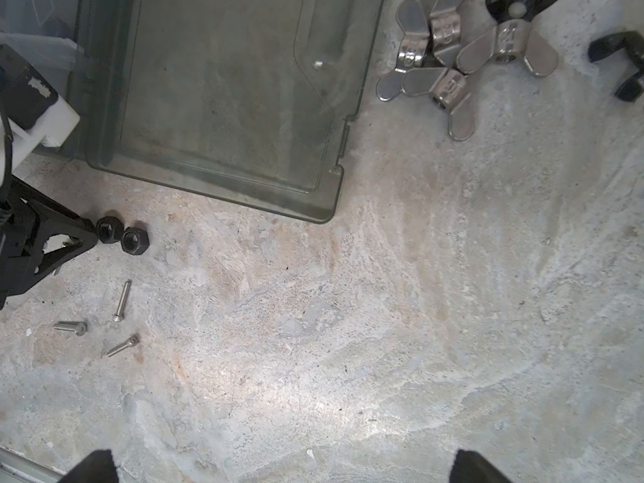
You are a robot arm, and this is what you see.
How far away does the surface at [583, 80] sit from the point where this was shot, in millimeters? 233 millimeters
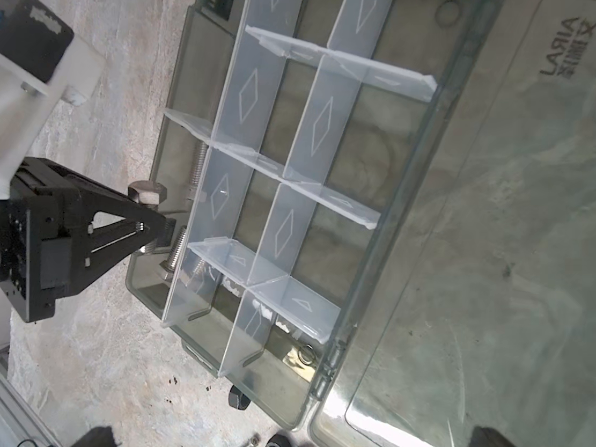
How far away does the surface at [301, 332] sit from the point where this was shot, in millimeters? 293 millimeters
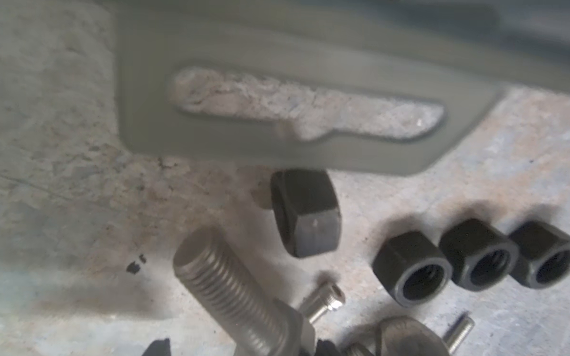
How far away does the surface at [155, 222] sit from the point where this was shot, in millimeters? 86 millimeters
